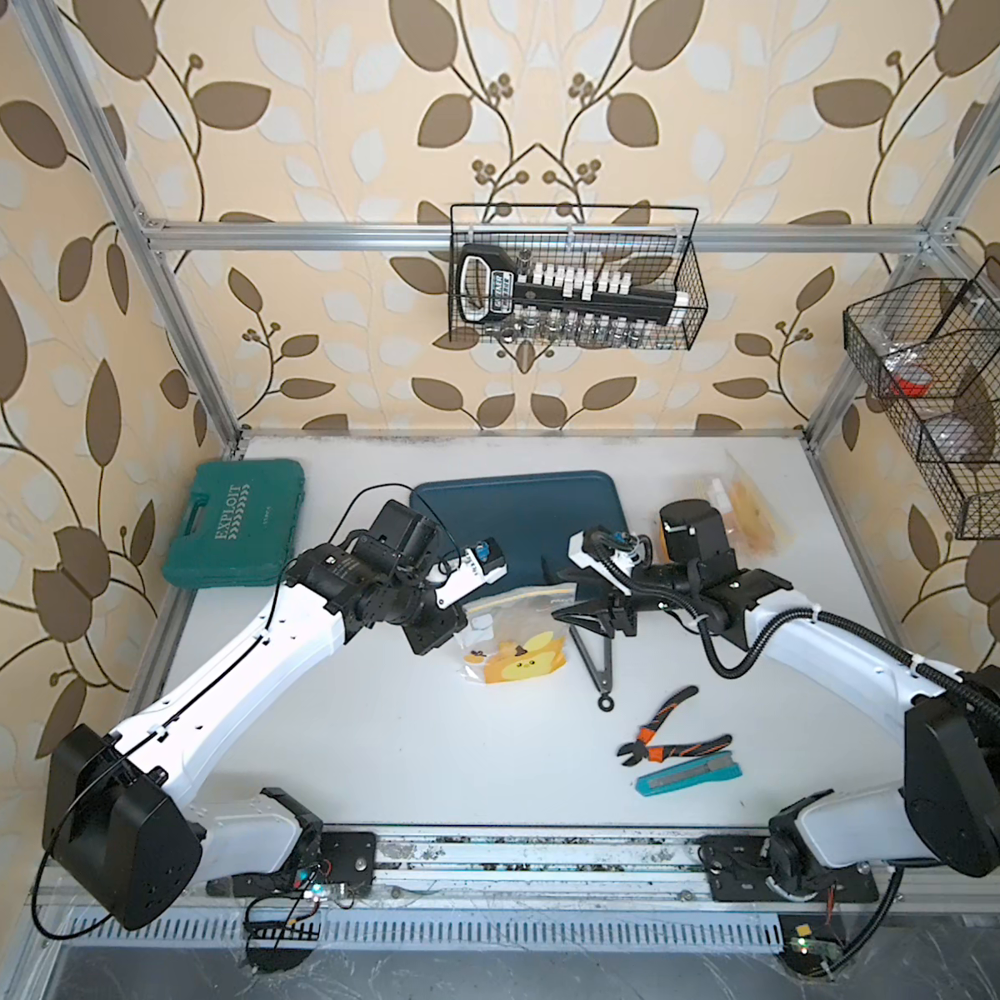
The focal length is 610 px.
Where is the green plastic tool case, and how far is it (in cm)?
(237, 532), 102.2 cm
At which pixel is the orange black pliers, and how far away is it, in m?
(644, 749), 0.837 m
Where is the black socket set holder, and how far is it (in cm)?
(491, 286), 86.0 cm
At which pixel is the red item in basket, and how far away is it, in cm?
(915, 391), 83.3 cm
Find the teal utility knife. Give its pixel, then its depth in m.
(724, 767), 0.814 m
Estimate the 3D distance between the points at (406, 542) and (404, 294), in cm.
56.0
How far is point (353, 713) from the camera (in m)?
1.295
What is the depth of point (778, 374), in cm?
115.7
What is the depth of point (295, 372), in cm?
116.1
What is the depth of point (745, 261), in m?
0.980
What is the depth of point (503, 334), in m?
0.896
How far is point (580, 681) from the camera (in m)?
0.902
